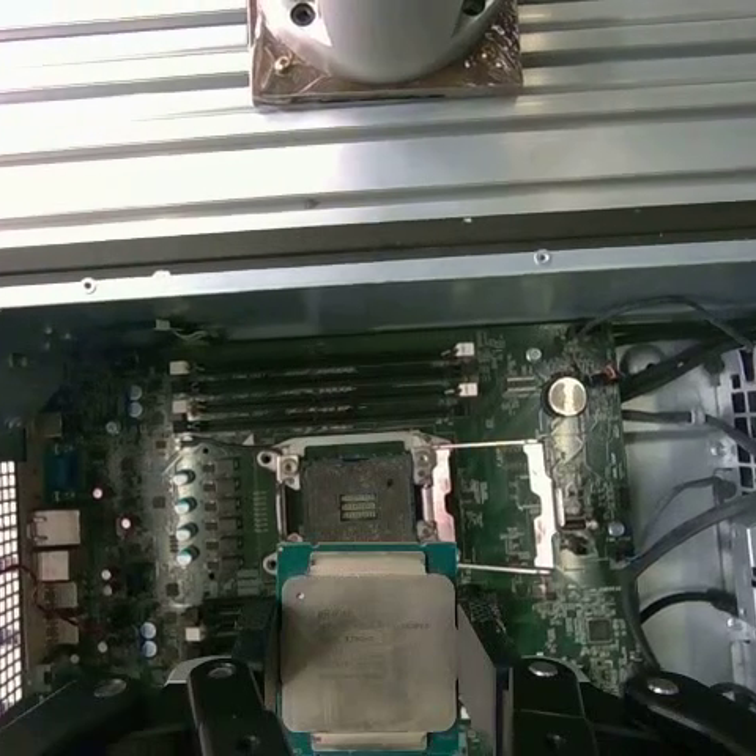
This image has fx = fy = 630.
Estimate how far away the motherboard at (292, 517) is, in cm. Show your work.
True size ≈ 30.1 cm
Opposite edges: (33, 526), (627, 506)
Size in the image = √((627 - 33)² + (526 - 506)²) = 594 px
Depth = focal length × true size / size in the image = 630 × 30.1 / 594 = 31.9 cm
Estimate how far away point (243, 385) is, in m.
0.335
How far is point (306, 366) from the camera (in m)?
0.335
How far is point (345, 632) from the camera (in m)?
0.158
